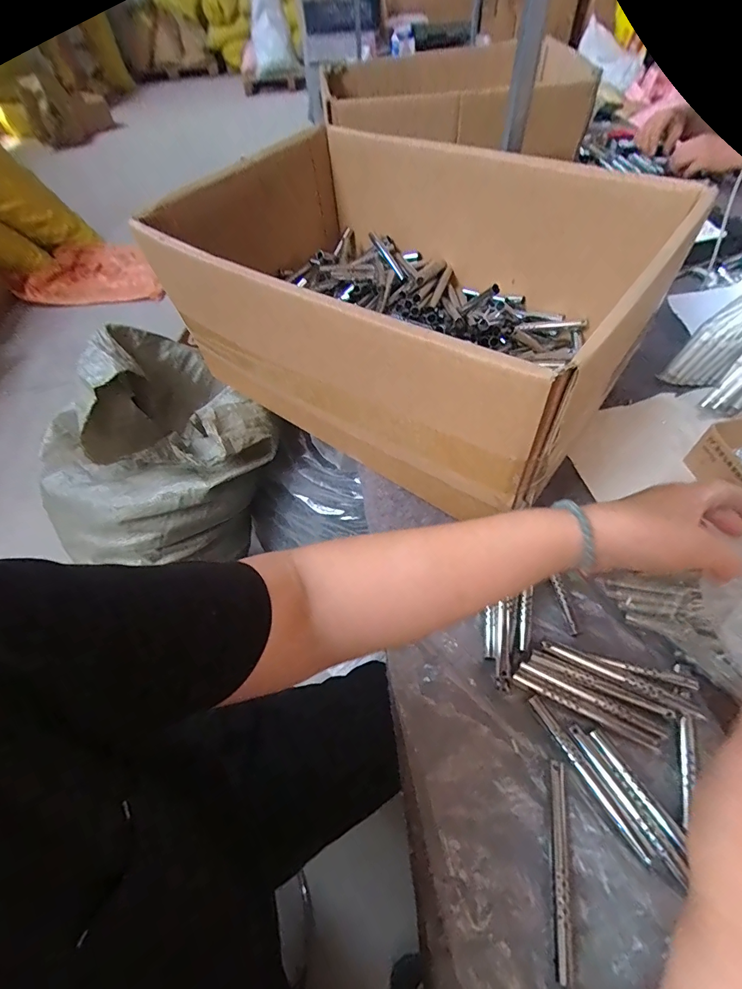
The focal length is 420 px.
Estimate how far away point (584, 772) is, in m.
0.297
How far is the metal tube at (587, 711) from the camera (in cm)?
32.4
